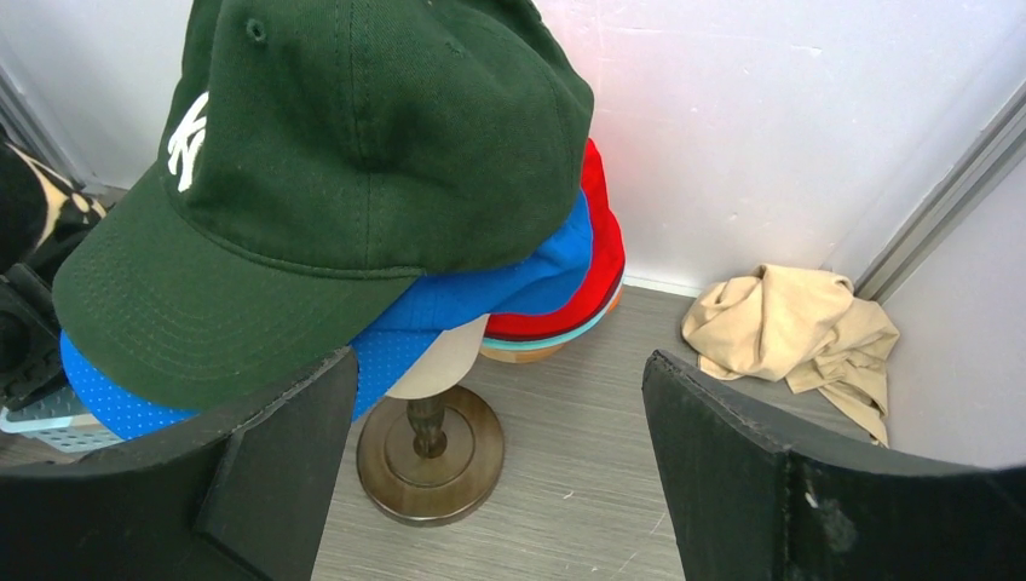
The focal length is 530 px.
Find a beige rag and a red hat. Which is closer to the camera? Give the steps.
Beige rag: at (778, 323), depth ≈ 59.8 cm
Red hat: at (511, 327), depth ≈ 51.6 cm
Compare the depths: 51.6 < 59.8
Answer: red hat
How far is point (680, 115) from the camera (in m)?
0.563
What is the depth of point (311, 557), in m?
0.116
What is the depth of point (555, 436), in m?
0.579
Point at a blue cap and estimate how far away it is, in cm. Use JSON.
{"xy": [525, 289], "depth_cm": 25.0}
